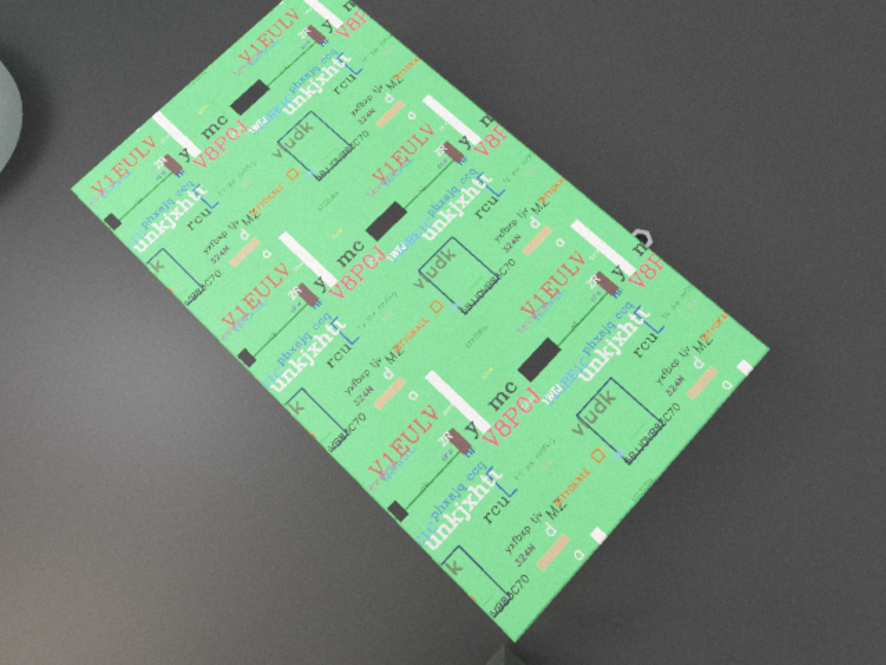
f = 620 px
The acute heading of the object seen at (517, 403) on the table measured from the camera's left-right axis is 44 degrees.
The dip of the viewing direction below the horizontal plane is 77 degrees.
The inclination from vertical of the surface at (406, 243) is 90 degrees.
